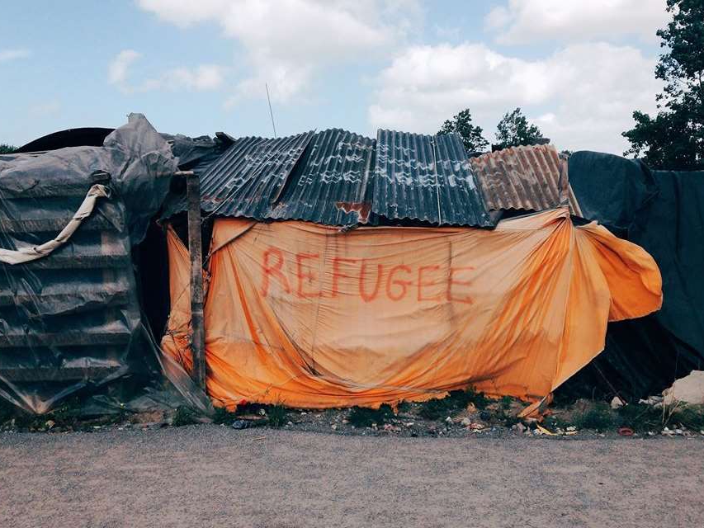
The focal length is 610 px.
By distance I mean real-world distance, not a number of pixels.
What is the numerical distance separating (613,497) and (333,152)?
4824 millimetres

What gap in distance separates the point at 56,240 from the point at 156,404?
1834mm

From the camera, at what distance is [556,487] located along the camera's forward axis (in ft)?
14.2

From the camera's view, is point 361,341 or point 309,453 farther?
point 361,341

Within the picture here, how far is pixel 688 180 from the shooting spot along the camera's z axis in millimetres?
6340

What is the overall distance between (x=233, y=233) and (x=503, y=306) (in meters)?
2.84

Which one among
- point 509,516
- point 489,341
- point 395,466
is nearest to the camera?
point 509,516

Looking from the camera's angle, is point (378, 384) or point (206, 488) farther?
point (378, 384)

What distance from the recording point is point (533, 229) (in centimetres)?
604

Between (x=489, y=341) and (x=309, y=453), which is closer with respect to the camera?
(x=309, y=453)

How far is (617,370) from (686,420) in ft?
2.60

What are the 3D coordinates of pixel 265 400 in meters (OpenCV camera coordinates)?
(-0.88, 1.38, 6.23)

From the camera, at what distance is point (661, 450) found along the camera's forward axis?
16.5 feet

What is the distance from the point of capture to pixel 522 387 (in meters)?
6.19

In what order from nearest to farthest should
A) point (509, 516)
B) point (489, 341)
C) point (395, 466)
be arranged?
point (509, 516) → point (395, 466) → point (489, 341)

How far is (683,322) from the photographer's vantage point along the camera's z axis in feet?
20.0

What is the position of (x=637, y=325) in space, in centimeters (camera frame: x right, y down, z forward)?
(292, 63, 625)

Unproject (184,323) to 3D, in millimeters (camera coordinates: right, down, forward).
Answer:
(-1743, 623, 6413)

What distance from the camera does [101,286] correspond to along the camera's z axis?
19.4 ft

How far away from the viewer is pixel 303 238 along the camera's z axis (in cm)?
632

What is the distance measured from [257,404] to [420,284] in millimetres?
2047

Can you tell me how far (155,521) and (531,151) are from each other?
575cm

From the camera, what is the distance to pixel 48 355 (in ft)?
19.5
